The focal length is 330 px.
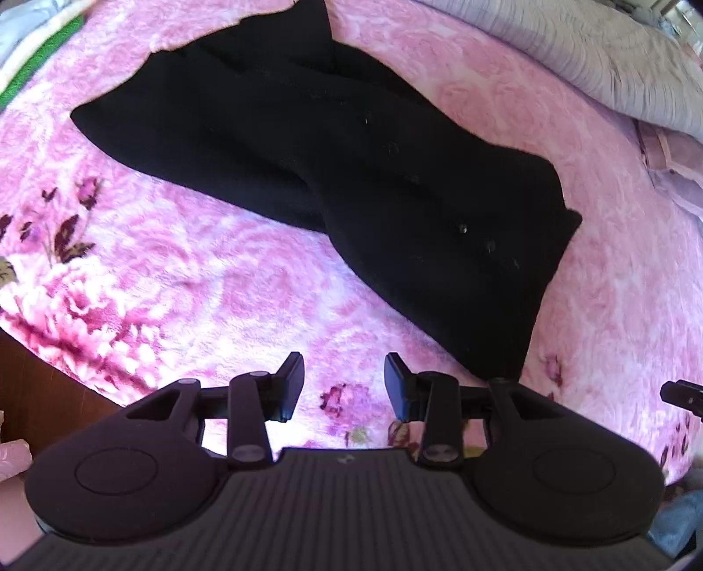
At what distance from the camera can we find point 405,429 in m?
0.30

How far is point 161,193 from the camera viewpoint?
1.020 feet

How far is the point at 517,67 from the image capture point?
1.620ft

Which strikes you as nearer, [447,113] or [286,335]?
[286,335]

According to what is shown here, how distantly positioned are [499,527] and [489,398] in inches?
2.06

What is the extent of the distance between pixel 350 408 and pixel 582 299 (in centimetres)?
36.8

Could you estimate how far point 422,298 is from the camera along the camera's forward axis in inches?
12.85

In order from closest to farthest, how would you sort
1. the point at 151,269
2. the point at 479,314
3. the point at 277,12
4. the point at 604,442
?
1. the point at 604,442
2. the point at 151,269
3. the point at 479,314
4. the point at 277,12

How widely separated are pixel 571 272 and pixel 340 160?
362mm

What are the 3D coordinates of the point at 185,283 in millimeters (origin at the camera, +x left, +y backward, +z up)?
(157, -295, -3)

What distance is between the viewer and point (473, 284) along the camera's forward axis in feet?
1.12

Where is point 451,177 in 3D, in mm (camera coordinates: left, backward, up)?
(-130, -371, 126)

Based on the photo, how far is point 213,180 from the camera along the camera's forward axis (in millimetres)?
318

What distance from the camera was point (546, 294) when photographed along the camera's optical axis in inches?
14.81

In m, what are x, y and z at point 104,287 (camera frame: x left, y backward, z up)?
(0.248, -0.272, -0.007)

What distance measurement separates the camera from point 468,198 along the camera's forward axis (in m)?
0.37

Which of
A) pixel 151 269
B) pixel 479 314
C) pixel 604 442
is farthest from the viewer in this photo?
pixel 479 314

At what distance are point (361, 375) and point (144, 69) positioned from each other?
52.2 cm

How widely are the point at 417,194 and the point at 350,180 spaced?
0.253 feet

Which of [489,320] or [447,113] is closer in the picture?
[489,320]

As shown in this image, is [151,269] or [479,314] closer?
[151,269]

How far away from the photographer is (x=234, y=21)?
0.40m
